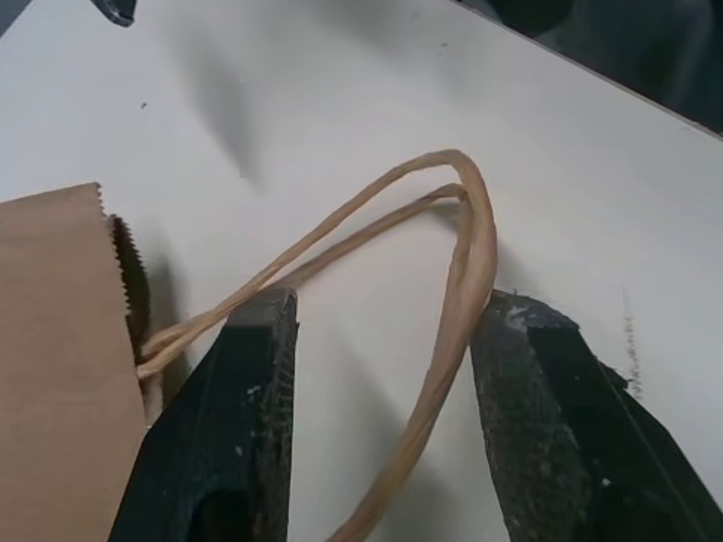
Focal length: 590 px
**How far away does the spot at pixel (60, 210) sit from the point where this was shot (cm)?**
16.3 centimeters or so.

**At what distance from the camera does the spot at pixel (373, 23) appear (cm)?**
I'd say 19.7 centimeters.

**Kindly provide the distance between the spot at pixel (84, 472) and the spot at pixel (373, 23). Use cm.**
15.9 centimeters or so.

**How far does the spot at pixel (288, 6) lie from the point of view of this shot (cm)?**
Approximately 23.5 centimeters.

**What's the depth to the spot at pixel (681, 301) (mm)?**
Roughly 106 millimeters.

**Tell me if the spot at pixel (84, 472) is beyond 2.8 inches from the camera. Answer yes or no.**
yes

